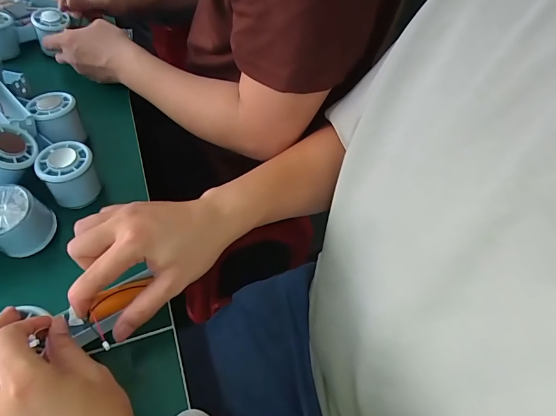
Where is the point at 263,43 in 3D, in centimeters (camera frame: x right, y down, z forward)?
(-1.5, -16.3, 33.7)

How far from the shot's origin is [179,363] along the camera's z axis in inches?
13.17

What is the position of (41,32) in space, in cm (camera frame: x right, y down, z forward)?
(-36.9, -27.4, 50.3)

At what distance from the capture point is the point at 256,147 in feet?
1.447

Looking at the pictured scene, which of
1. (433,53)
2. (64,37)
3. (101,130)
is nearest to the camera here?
(433,53)

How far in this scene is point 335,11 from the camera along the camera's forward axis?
12.31 inches

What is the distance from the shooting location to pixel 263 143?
1.427ft

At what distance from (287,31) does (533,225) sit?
0.242m

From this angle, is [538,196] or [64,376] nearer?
[538,196]

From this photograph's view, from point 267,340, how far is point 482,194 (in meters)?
0.376

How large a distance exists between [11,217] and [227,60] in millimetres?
325

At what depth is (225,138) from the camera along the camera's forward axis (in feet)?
1.456

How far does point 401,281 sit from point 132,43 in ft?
1.463

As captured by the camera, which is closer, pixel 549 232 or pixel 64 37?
pixel 549 232

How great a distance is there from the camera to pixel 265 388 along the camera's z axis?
0.508 metres

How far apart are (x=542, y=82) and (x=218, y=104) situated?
0.317 metres

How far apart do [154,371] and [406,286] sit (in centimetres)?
22.3

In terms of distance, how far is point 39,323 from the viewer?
0.256 metres

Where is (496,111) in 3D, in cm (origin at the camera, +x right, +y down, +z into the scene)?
(12.4, -5.6, 21.0)

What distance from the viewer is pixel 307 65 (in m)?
0.340

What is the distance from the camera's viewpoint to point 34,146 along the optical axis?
1.214 ft

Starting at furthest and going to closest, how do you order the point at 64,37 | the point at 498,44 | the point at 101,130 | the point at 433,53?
the point at 101,130, the point at 64,37, the point at 433,53, the point at 498,44
